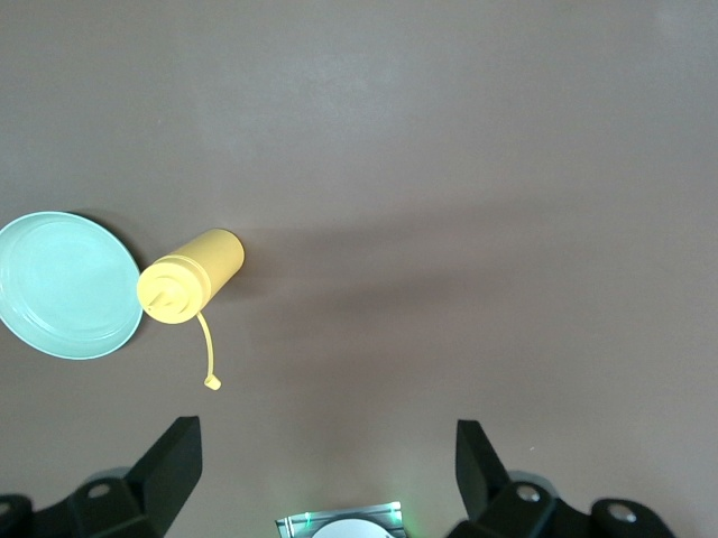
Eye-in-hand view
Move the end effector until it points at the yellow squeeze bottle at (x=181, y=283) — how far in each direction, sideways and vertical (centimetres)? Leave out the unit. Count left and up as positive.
(15, 2)
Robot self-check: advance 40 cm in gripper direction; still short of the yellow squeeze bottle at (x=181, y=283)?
nope
